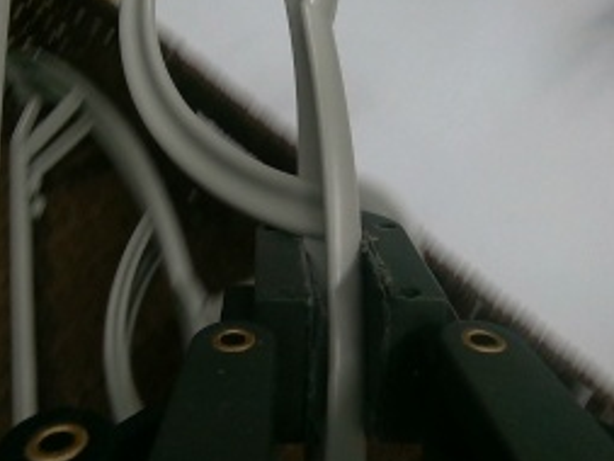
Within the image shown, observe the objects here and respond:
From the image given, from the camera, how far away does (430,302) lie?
0.080 metres

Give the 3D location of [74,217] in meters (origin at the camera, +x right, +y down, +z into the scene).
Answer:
(-0.137, -0.008, 0.303)

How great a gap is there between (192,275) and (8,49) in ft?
0.592

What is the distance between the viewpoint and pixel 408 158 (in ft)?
1.198

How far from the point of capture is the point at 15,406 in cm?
24.7

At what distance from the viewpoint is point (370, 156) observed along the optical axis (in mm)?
362

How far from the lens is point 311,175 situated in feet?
0.359

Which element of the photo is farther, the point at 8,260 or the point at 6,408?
the point at 8,260

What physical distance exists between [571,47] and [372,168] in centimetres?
22.8

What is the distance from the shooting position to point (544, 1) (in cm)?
47.4

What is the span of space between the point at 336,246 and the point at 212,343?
0.033m

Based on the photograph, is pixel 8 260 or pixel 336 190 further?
pixel 8 260

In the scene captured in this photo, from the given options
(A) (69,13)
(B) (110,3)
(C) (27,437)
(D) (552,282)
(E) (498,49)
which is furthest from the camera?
(E) (498,49)

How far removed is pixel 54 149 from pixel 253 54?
164mm

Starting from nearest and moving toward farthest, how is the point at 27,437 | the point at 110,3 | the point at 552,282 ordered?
the point at 27,437
the point at 110,3
the point at 552,282

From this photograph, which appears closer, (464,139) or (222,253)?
(222,253)

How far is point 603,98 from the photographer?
1.383 ft

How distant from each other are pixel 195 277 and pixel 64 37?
156mm

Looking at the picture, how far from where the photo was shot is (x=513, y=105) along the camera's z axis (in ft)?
1.327

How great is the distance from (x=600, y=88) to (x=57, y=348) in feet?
1.419

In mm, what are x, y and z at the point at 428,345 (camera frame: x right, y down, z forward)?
(17, 17, 77)

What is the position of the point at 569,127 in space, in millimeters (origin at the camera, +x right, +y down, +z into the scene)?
(195, -77, 401)

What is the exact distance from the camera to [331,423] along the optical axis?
8.6 centimetres
